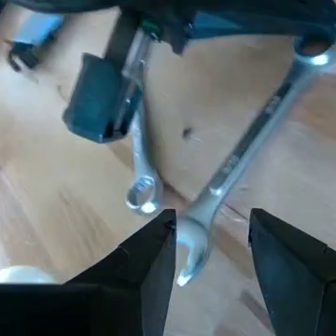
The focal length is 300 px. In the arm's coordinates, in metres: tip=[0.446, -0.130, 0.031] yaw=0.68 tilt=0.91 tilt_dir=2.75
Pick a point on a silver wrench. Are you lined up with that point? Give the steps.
Silver wrench: pixel (248, 148)
Spot straight below the gripper: (252, 239)
Offset right in the image ≈ 0.002 m
Offset up in the image ≈ 0.044 m
Image right, in the arm's axes = (cos(yaw), sin(yaw)) = (cos(0.68), sin(0.68)) = (0.778, 0.629)
Image up, in the arm's axes = (-sin(yaw), cos(yaw)) = (-0.629, 0.778)
Move = offset right × image right + offset up × image up = 0.002 × (0.778, 0.629) + 0.044 × (-0.629, 0.778) = (-0.026, 0.035) m
Goal = tip + move = (0.446, -0.130) + (-0.026, 0.035) = (0.420, -0.095) m
Length of the move = √((-0.026)² + 0.035²) = 0.044 m
Lined up (within 0.02 m)? 0.044 ≥ 0.02, so no
